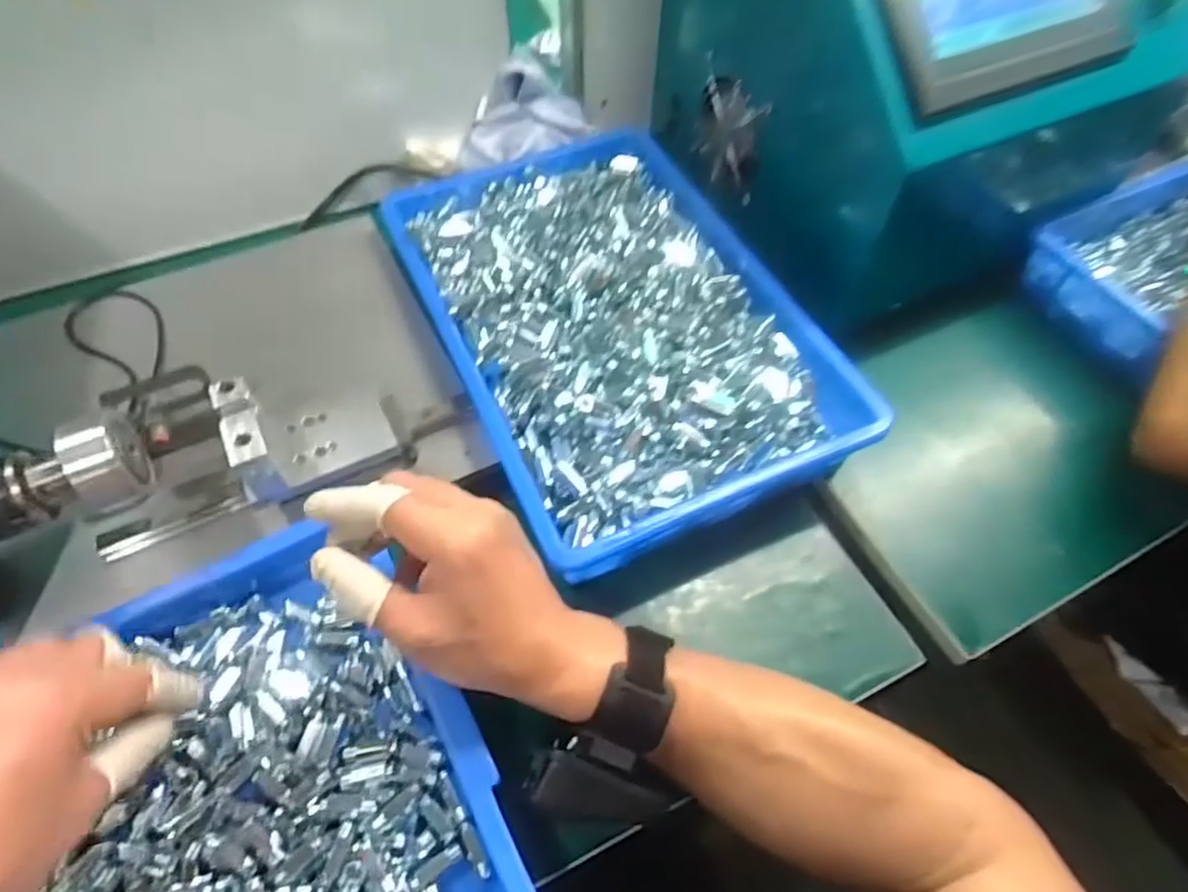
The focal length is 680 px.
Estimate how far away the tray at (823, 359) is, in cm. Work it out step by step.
Edges: (554, 149), (735, 515)
Actual size ≈ 31.3 cm
Size in the image = √((735 − 554)² + (515 − 149)²) = 408 px
Depth = focal length × actual size ÷ size in the image = 680 × 31.3 ÷ 408 = 52.2 cm
